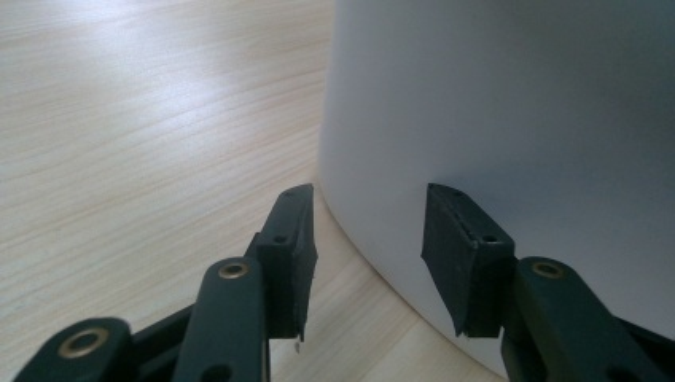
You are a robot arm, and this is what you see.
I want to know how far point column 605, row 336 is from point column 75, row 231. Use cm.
It comes to 19.1 centimetres.
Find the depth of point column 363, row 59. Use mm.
About 104 millimetres from the camera.
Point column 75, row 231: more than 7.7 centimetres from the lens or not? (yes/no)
Yes
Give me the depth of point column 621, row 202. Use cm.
I'd say 7.3 centimetres.
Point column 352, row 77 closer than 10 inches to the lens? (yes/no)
Yes
